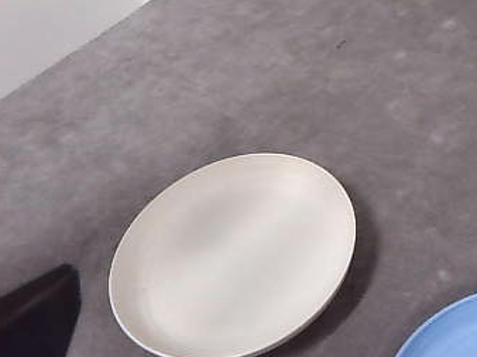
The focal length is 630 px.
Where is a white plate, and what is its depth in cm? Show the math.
Pixel: (236, 256)
Edge pixels: (125, 331), (340, 188)
Apparent size = √((340 − 125)² + (331 − 188)²) = 258 px
Physical size ≈ 19.8 cm
Depth = focal length × physical size / apparent size = 630 × 19.8 / 258 = 48.3 cm
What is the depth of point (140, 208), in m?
0.597
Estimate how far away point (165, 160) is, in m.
0.638
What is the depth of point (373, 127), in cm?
60.3
